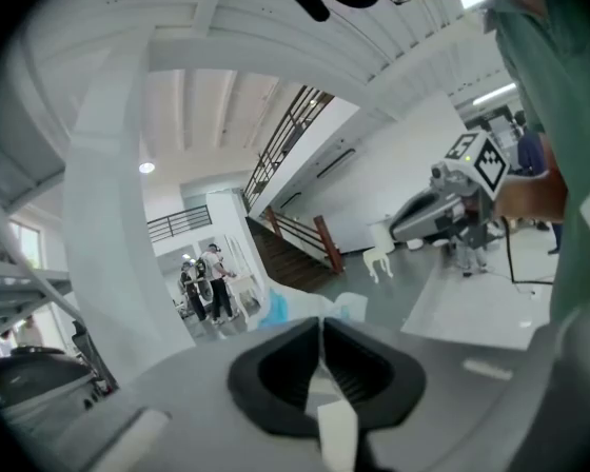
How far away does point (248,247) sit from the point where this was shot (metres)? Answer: approx. 2.504 metres
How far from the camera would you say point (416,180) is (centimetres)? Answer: approx. 253.3 centimetres
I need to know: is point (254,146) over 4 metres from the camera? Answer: yes
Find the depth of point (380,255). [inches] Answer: approx. 80.1 inches
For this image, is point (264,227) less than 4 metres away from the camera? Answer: no
